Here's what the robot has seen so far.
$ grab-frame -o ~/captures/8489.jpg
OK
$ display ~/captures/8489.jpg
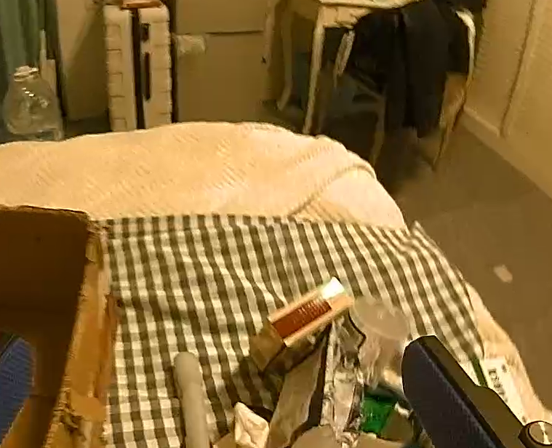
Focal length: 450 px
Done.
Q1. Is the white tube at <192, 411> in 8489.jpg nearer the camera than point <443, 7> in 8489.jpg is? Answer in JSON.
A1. {"value": true}

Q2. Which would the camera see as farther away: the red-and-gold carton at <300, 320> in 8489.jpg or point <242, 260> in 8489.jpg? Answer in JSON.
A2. {"value": "point <242, 260> in 8489.jpg"}

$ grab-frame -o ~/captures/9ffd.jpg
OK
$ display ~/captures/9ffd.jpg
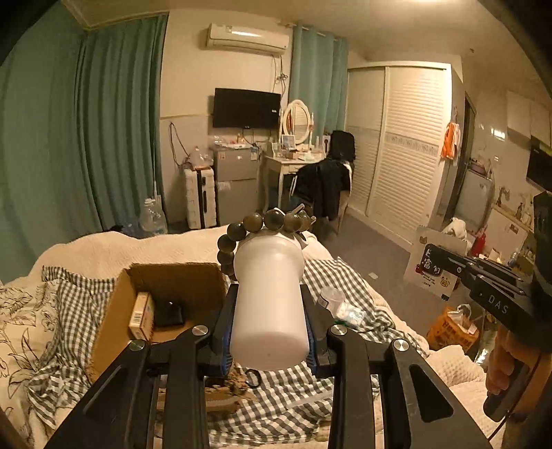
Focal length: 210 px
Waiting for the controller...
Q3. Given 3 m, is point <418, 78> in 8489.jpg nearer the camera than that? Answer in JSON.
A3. {"value": true}

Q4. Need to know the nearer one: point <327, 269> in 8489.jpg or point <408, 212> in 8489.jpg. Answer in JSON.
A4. {"value": "point <327, 269> in 8489.jpg"}

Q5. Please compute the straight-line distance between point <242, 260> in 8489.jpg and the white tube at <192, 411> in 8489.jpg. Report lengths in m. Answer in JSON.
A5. {"value_m": 0.19}

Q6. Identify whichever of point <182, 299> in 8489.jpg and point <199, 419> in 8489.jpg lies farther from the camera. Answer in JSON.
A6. {"value": "point <182, 299> in 8489.jpg"}

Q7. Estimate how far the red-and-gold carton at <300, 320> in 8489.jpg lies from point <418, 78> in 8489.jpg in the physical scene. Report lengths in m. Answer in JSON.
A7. {"value_m": 1.37}

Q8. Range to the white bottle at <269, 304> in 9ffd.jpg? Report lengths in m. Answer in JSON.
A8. {"value_m": 0.08}

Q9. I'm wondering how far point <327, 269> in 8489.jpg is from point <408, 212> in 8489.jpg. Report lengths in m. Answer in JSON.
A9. {"value_m": 1.36}

